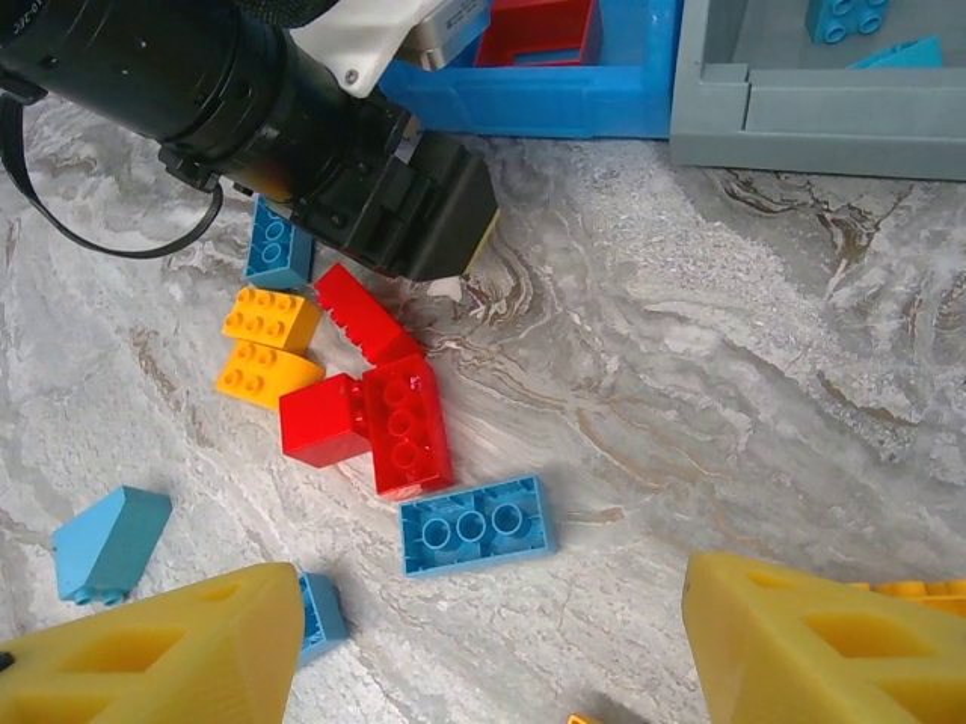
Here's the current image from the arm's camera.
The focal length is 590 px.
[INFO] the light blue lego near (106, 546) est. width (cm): 4.5
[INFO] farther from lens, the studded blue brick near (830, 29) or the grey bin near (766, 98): studded blue brick
